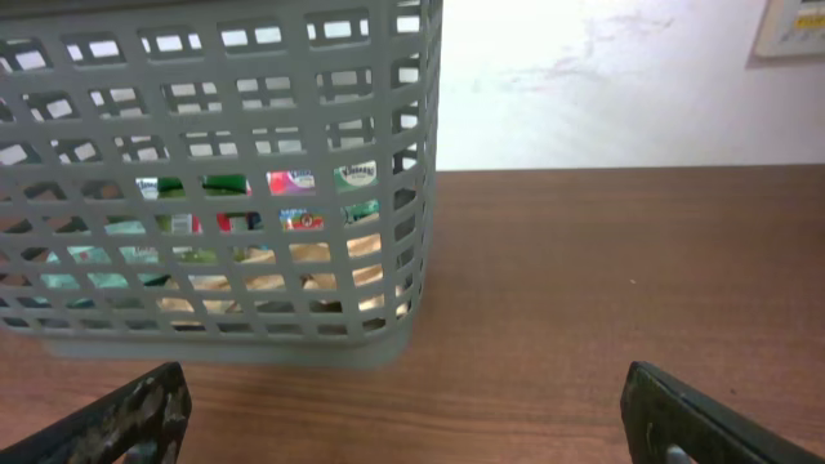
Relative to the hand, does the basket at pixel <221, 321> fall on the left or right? left
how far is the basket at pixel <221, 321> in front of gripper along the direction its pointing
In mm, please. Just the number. 164
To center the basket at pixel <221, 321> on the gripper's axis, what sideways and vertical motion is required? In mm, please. 131 to the left / 106 down
